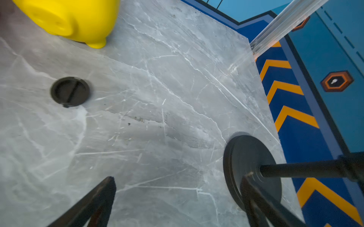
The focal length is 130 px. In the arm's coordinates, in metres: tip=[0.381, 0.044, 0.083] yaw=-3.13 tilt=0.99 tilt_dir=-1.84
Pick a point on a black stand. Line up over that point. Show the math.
Black stand: at (246, 163)
Going straight down, the gripper lands at: (155, 182)
Offset right in the picture ≈ 0.142 m
Offset up in the picture ≈ 0.025 m
Picture right, in the arm's axes = (cos(yaw), sin(yaw)) = (cos(-3.13), sin(-3.13)) = (-1.000, -0.012)
Picture up, in the arm's axes = (-sin(yaw), cos(yaw)) = (0.012, -1.000)
Move = offset right × picture right + offset up × picture up = 0.142 × (-1.000, -0.012) + 0.025 × (0.012, -1.000) = (-0.142, -0.027) m
Goal = tip + move = (0.381, 0.044) + (-0.142, -0.027) = (0.239, 0.017) m
Distance to move = √((-0.142)² + (-0.027)²) = 0.145 m
Lined up before moving (within 0.02 m)? 0.145 ≥ 0.02, so no
